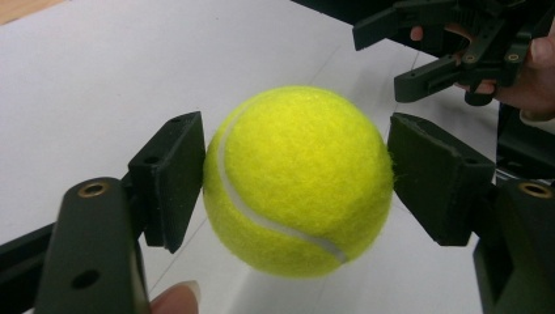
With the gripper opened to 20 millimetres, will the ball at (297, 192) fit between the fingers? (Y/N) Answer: N
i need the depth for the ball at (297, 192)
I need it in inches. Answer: Approximately 2.6 inches.
